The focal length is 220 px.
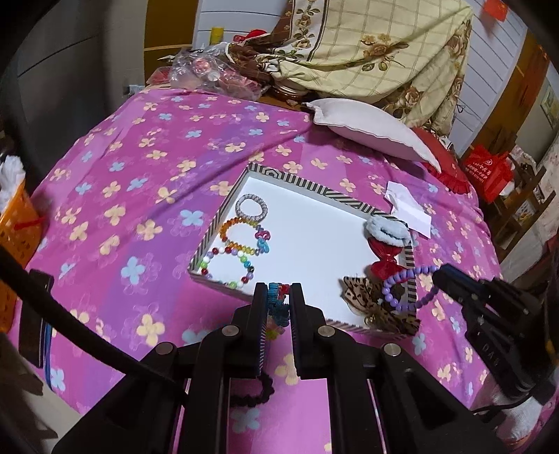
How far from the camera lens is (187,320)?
0.239 metres

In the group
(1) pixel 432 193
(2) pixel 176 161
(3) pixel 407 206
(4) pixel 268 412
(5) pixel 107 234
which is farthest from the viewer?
(1) pixel 432 193

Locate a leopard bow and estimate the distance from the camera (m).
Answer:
(363, 300), 0.281 m

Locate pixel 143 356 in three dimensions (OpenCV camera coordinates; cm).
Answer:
(-17.0, 15.2, 19.5)

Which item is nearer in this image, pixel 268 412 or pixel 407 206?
pixel 268 412

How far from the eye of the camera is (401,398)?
3.9cm

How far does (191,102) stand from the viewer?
549mm

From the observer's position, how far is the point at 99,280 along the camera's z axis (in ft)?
0.739

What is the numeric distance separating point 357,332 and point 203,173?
0.361 meters

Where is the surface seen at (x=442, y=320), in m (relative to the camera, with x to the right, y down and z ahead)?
(0.321, 0.170, 0.307)

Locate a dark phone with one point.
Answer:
[35, 310]

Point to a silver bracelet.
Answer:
(252,207)

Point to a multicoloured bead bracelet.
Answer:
(277, 306)

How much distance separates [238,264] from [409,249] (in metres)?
0.303

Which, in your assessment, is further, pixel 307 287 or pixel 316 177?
pixel 316 177

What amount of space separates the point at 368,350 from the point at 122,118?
71.6 cm

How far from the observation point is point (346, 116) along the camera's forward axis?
466 millimetres

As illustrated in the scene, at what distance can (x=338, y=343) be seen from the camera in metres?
0.067

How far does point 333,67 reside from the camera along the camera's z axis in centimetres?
69.8

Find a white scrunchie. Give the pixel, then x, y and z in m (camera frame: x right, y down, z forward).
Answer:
(386,229), at (0.186, -0.009, 0.343)

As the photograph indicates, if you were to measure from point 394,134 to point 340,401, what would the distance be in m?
0.615

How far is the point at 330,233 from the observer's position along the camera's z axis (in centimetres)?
36.6

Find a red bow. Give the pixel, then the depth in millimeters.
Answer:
[384, 260], 335 millimeters
